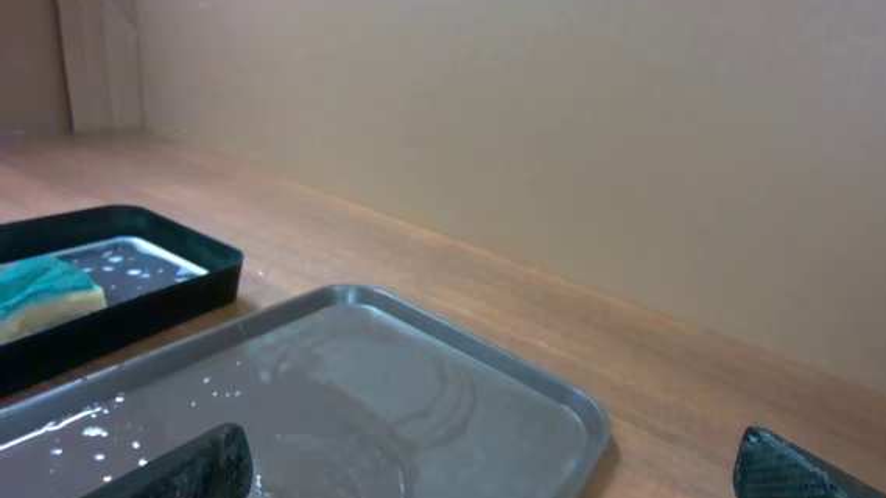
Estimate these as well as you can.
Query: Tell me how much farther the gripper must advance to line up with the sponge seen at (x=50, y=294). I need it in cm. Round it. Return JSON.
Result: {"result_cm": 26}
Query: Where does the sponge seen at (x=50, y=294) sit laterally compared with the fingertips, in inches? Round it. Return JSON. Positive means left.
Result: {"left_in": 13}
